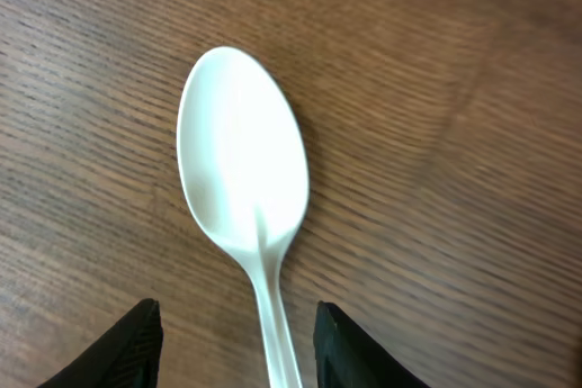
In the wrist camera view, aligning the jaws with the white spoon handle takes a move of 0.5 inches to the right and 0.8 inches down.
For the fingertips to be even with the white spoon handle, the arm must advance 0.6 inches.
